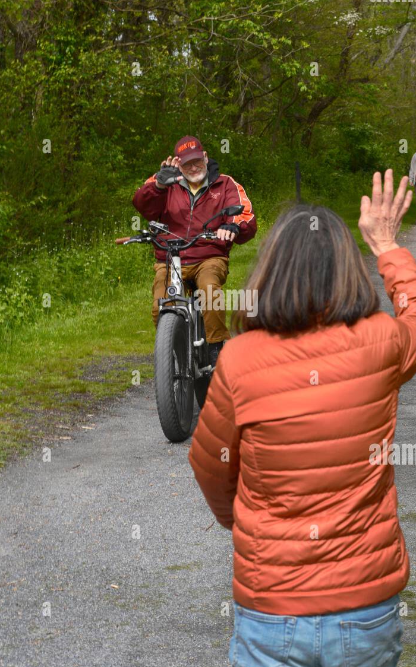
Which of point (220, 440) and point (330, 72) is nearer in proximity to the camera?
point (220, 440)

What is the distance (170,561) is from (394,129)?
41.4 metres

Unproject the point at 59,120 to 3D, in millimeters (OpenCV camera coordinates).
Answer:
(-2595, -3715, 18077)

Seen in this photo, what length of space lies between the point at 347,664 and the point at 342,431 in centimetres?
53

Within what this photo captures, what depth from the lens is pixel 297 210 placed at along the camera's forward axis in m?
2.47

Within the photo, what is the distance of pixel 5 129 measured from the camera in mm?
14812

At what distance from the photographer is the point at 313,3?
2580 cm

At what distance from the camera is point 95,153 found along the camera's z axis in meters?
20.0

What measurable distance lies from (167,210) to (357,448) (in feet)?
17.6

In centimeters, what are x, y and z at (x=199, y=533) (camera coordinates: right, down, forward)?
(-5, 109, 565)

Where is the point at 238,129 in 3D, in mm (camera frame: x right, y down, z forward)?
(863, -5870, 29728)

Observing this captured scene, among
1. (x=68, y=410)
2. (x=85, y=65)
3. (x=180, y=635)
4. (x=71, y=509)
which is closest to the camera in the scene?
(x=180, y=635)

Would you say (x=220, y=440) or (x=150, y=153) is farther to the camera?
(x=150, y=153)

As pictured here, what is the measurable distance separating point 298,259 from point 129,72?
17186 millimetres

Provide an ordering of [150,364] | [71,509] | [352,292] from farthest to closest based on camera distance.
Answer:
[150,364]
[71,509]
[352,292]

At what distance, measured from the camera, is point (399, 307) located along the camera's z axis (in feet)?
8.90

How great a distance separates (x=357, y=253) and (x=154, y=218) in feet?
17.4

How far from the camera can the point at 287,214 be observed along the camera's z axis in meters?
2.47

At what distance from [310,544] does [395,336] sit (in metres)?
0.53

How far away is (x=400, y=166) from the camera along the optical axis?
40.8 m

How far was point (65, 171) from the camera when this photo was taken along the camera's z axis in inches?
675

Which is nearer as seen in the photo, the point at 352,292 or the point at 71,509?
the point at 352,292

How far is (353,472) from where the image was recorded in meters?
2.37
